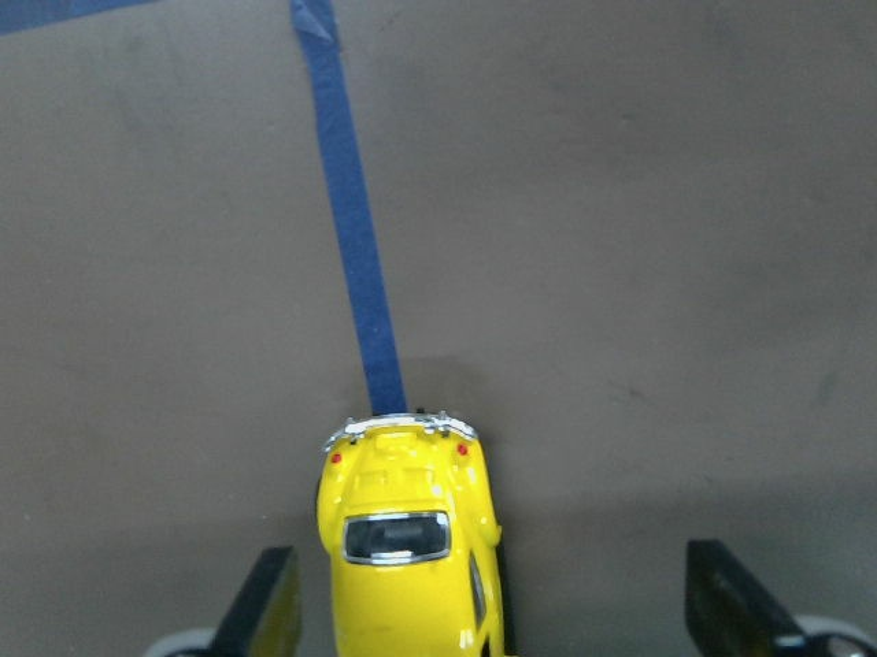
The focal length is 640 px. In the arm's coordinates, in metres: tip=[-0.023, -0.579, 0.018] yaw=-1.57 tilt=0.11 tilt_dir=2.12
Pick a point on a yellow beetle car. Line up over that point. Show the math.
Yellow beetle car: at (406, 520)
Where the gripper would land: (488, 557)
Offset right in the image ≈ -0.019 m
Offset up in the image ≈ 0.013 m
Image right, in the arm's axes = (cos(yaw), sin(yaw)) = (cos(-1.57), sin(-1.57)) = (0.001, -1.000)
Image up, in the arm's axes = (-sin(yaw), cos(yaw)) = (1.000, 0.001)
Move = offset right · image right + offset up · image up = -0.019 · (0.001, -1.000) + 0.013 · (1.000, 0.001) = (0.013, 0.019) m
New position = tip + move = (-0.023, -0.579) + (0.013, 0.019) = (-0.010, -0.560) m
Length of the move = √(0.013² + 0.019²) = 0.023 m
Lined up to begin with (within 0.02 m)? 0.023 ≥ 0.02, so no
